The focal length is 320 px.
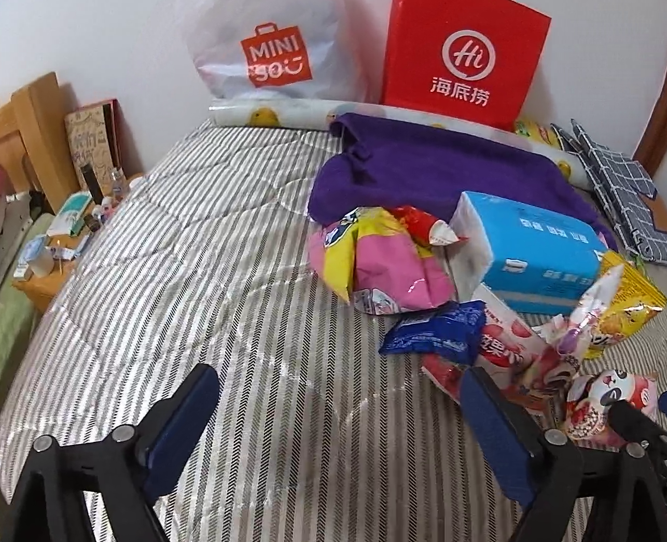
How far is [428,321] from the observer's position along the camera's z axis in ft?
0.601

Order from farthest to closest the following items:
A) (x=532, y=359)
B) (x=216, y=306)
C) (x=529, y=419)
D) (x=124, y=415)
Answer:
1. (x=216, y=306)
2. (x=532, y=359)
3. (x=124, y=415)
4. (x=529, y=419)

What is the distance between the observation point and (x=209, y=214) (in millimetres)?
283

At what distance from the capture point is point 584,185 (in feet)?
1.438

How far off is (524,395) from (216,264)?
241 millimetres

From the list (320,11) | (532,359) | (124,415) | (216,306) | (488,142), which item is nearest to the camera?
(124,415)

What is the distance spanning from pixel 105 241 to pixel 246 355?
0.623ft

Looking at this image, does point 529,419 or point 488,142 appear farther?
point 488,142

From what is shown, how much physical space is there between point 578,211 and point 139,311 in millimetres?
491

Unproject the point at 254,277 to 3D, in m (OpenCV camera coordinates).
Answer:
(-0.058, 0.005, 0.233)

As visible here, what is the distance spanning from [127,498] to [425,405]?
0.167m

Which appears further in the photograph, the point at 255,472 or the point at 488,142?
the point at 488,142

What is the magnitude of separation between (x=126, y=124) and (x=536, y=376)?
33.07 inches

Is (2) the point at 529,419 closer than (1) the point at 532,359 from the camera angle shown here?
Yes

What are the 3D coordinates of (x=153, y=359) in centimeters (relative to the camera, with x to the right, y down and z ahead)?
(-11.6, 5.6, 17.6)

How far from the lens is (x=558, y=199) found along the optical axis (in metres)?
0.364

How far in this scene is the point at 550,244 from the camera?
20.3 centimetres

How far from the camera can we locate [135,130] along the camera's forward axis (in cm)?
58.9

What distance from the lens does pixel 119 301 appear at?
0.203 metres

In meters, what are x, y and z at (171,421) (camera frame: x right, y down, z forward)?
(-0.044, 0.040, 0.072)

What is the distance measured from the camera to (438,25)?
13.49 inches

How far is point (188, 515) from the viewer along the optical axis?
0.115 metres

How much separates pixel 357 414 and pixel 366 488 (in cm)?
4.4
